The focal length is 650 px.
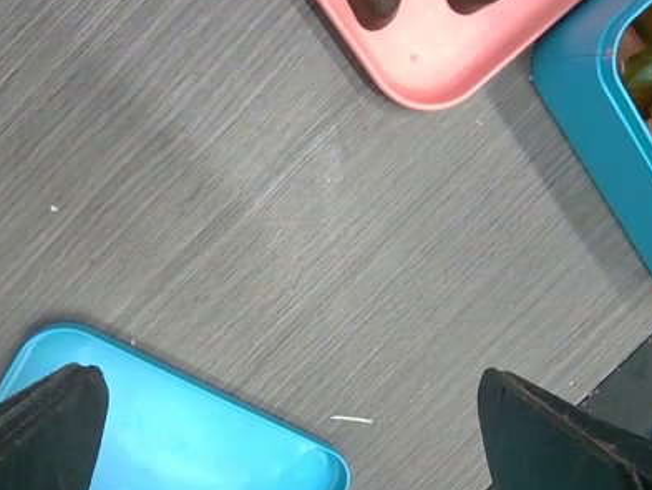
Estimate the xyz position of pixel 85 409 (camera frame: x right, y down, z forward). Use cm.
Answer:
(-5.0, 3.4, 13.2)

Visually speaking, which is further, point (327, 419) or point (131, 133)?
point (327, 419)

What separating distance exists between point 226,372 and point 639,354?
247 mm

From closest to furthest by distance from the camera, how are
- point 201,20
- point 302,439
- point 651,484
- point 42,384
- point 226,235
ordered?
point 651,484
point 42,384
point 201,20
point 226,235
point 302,439

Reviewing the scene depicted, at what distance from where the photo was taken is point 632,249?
0.375 m

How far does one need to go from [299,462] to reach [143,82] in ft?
0.684

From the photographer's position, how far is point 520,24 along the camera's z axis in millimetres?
325

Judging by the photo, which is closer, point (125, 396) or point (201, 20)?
point (201, 20)

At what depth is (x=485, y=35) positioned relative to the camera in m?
0.323

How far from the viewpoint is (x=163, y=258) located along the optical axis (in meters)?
0.307

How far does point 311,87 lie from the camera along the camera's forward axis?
310 millimetres

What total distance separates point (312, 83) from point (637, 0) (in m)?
0.142

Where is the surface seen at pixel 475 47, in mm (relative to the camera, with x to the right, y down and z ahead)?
(71, -94, 323)

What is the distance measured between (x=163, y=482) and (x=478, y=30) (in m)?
0.275

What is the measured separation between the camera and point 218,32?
294 millimetres

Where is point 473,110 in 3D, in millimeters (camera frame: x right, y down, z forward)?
(73, -66, 333)

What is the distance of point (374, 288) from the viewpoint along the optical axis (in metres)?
0.338

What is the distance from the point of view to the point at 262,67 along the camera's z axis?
30.2cm

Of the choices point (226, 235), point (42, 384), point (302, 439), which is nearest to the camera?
point (42, 384)

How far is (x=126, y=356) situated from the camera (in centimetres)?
30.5

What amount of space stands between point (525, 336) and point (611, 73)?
15.0 centimetres

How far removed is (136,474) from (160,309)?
0.089m

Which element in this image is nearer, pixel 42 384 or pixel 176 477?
pixel 42 384
